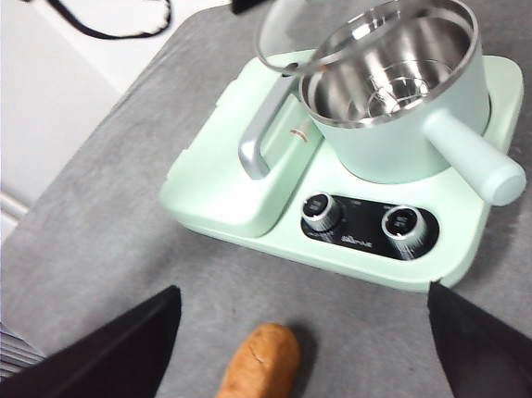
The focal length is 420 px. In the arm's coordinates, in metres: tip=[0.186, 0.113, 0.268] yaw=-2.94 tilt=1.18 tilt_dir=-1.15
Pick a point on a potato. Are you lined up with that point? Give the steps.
Potato: pixel (258, 385)
Spot straight below the gripper: below the picture
Offset right in the picture ~ -0.148 m
Offset up in the picture ~ 0.060 m
Picture right, in the arm's axes = (cos(yaw), sin(yaw)) = (cos(-2.94), sin(-2.94)) = (-0.980, -0.200)
Picture up, in the arm's axes = (-sin(yaw), cos(yaw)) = (0.200, -0.980)
Move = offset right * picture right + offset up * picture up = -0.148 * (-0.980, -0.200) + 0.060 * (0.200, -0.980) = (0.157, -0.029) m
Target = tip + move = (0.186, 0.113) + (0.157, -0.029) = (0.343, 0.084) m
Length of the move = sqrt(0.157**2 + (-0.029)**2) = 0.160 m
Lined up (within 0.02 m)? 0.160 >= 0.02, so no
